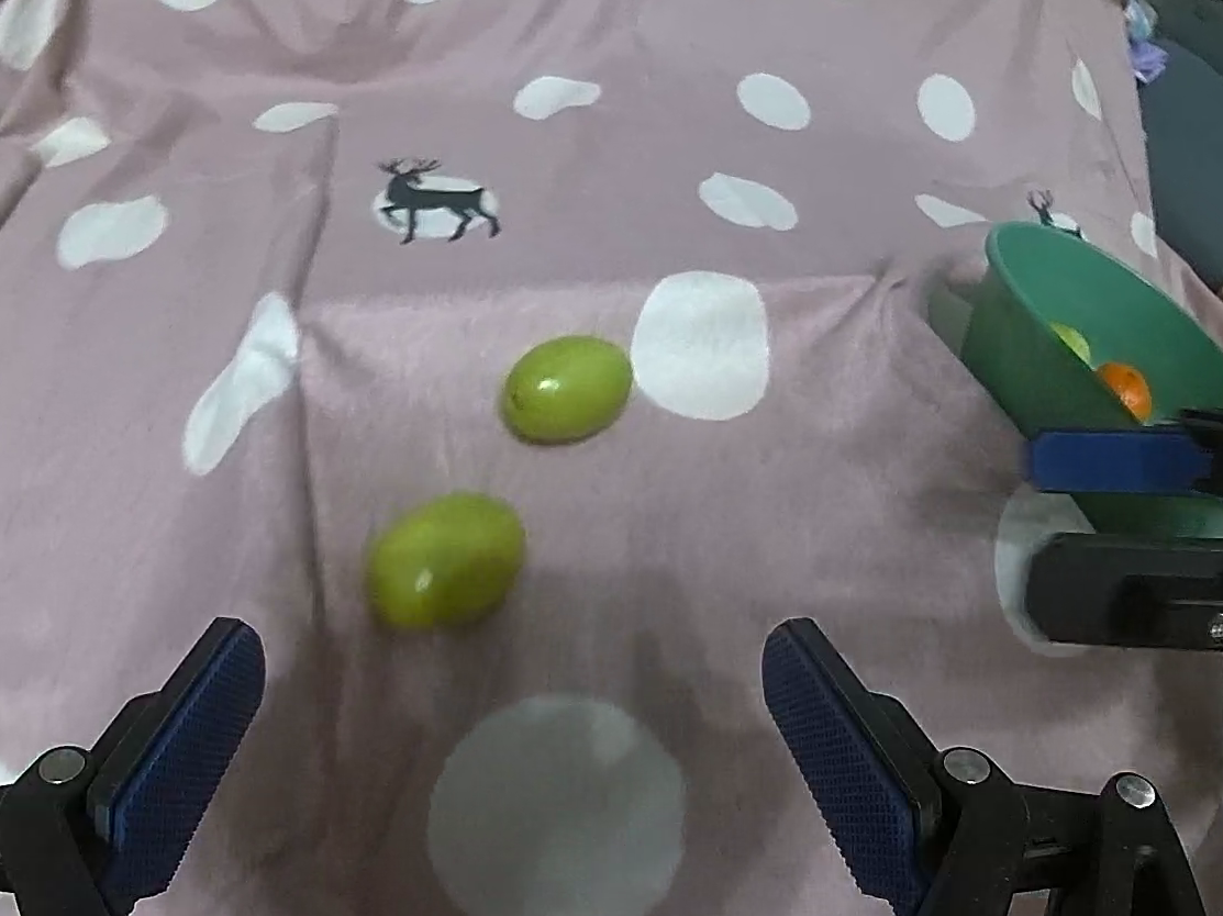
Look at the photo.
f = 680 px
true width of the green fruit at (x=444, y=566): 44 mm
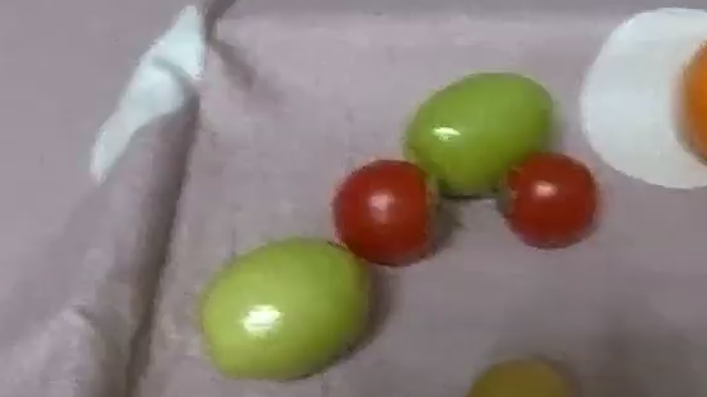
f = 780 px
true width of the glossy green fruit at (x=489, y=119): 32 mm
